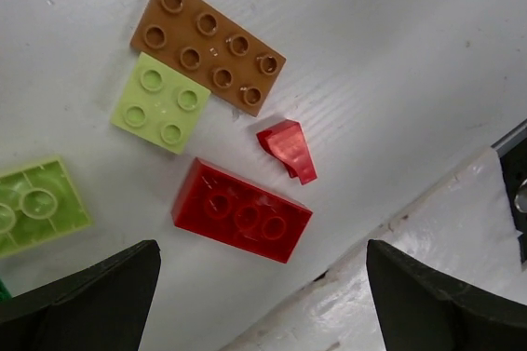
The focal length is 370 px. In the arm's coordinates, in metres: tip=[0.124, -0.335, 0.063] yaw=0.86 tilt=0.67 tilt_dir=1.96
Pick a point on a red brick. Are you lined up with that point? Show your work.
Red brick: at (242, 211)
Where the gripper would land if lowered straight down: (239, 222)
Offset right in the picture ≈ 0.002 m
Offset up in the picture ≈ 0.006 m
Picture right, in the arm's axes = (cos(yaw), sin(yaw)) = (cos(0.86), sin(0.86)) = (0.652, 0.758)
Picture up, in the arm's axes = (-sin(yaw), cos(yaw)) = (-0.758, 0.652)
Move = offset right × picture right + offset up × picture up = 0.002 × (0.652, 0.758) + 0.006 × (-0.758, 0.652) = (-0.003, 0.005) m
New position = tip + move = (0.124, -0.335) + (-0.003, 0.005) = (0.121, -0.330) m
Length of the move = √((-0.003)² + 0.005²) = 0.006 m
Lined up (within 0.02 m)? 0.006 < 0.02, so yes
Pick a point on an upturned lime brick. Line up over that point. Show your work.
Upturned lime brick: at (25, 208)
Where the gripper would land if lowered straight down: (239, 222)
Offset right in the picture ≈ -0.088 m
Offset up in the picture ≈ 0.018 m
Picture right, in the arm's axes = (cos(yaw), sin(yaw)) = (cos(0.86), sin(0.86)) = (0.652, 0.758)
Picture up, in the arm's axes = (-sin(yaw), cos(yaw)) = (-0.758, 0.652)
Move = offset right × picture right + offset up × picture up = -0.088 × (0.652, 0.758) + 0.018 × (-0.758, 0.652) = (-0.071, -0.055) m
New position = tip + move = (0.124, -0.335) + (-0.071, -0.055) = (0.053, -0.390) m
Length of the move = √((-0.071)² + (-0.055)²) = 0.090 m
Lined up to begin with (within 0.02 m)? 0.090 ≥ 0.02, so no
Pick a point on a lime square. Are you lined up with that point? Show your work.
Lime square: at (161, 103)
Where the gripper would land if lowered straight down: (239, 222)
Offset right in the picture ≈ -0.032 m
Offset up in the picture ≈ 0.057 m
Picture right, in the arm's axes = (cos(yaw), sin(yaw)) = (cos(0.86), sin(0.86)) = (0.652, 0.758)
Picture up, in the arm's axes = (-sin(yaw), cos(yaw)) = (-0.758, 0.652)
Move = offset right × picture right + offset up × picture up = -0.032 × (0.652, 0.758) + 0.057 × (-0.758, 0.652) = (-0.064, 0.013) m
New position = tip + move = (0.124, -0.335) + (-0.064, 0.013) = (0.060, -0.322) m
Length of the move = √((-0.064)² + 0.013²) = 0.065 m
Lined up (within 0.02 m)? 0.065 ≥ 0.02, so no
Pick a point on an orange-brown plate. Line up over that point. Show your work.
Orange-brown plate: at (208, 47)
Where the gripper would land if lowered straight down: (239, 222)
Offset right in the picture ≈ -0.010 m
Offset up in the picture ≈ 0.080 m
Picture right, in the arm's axes = (cos(yaw), sin(yaw)) = (cos(0.86), sin(0.86)) = (0.652, 0.758)
Picture up, in the arm's axes = (-sin(yaw), cos(yaw)) = (-0.758, 0.652)
Move = offset right × picture right + offset up × picture up = -0.010 × (0.652, 0.758) + 0.080 × (-0.758, 0.652) = (-0.067, 0.045) m
New position = tip + move = (0.124, -0.335) + (-0.067, 0.045) = (0.057, -0.290) m
Length of the move = √((-0.067)² + 0.045²) = 0.081 m
Lined up to begin with (within 0.02 m)? 0.081 ≥ 0.02, so no
